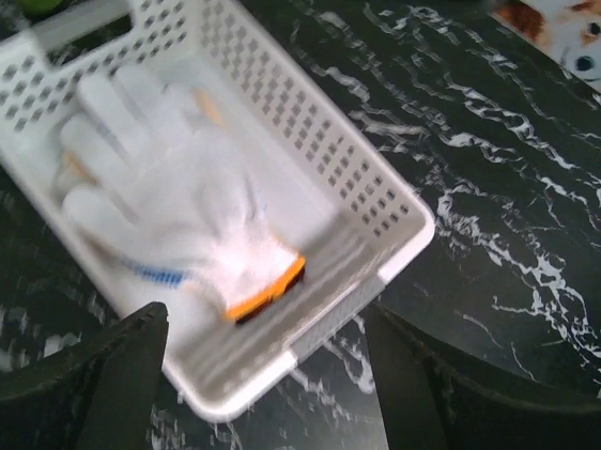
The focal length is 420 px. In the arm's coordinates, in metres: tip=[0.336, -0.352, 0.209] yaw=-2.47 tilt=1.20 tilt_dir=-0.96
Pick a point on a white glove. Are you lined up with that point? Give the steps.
White glove: at (170, 205)
Spot straight below the gripper: (227, 362)
Offset right in the picture ≈ -0.052 m
Offset up in the picture ≈ 0.116 m
Picture right, in the arm's axes = (cos(yaw), sin(yaw)) = (cos(-2.47), sin(-2.47)) = (-0.783, -0.622)
Picture up, in the arm's axes = (-sin(yaw), cos(yaw)) = (0.622, -0.783)
Move = offset right * picture right + offset up * picture up = -0.052 * (-0.783, -0.622) + 0.116 * (0.622, -0.783) = (0.113, -0.058) m
Goal = tip + move = (0.336, -0.352) + (0.113, -0.058) = (0.449, -0.410) m
Length of the move = sqrt(0.113^2 + (-0.058)^2) = 0.127 m
Lined up (within 0.02 m)? 0.127 >= 0.02, so no
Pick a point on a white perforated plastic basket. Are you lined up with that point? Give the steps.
White perforated plastic basket: at (341, 205)
Spot straight below the gripper: (227, 362)
Offset right in the picture ≈ 0.093 m
Offset up in the picture ≈ 0.134 m
Picture right, in the arm's axes = (cos(yaw), sin(yaw)) = (cos(-2.47), sin(-2.47)) = (-0.783, -0.622)
Picture up, in the arm's axes = (-sin(yaw), cos(yaw)) = (0.622, -0.783)
Move = offset right * picture right + offset up * picture up = 0.093 * (-0.783, -0.622) + 0.134 * (0.622, -0.783) = (0.011, -0.163) m
Goal = tip + move = (0.336, -0.352) + (0.011, -0.163) = (0.347, -0.515) m
Length of the move = sqrt(0.011^2 + (-0.163)^2) = 0.163 m
Lined up (within 0.02 m)? 0.163 >= 0.02, so no
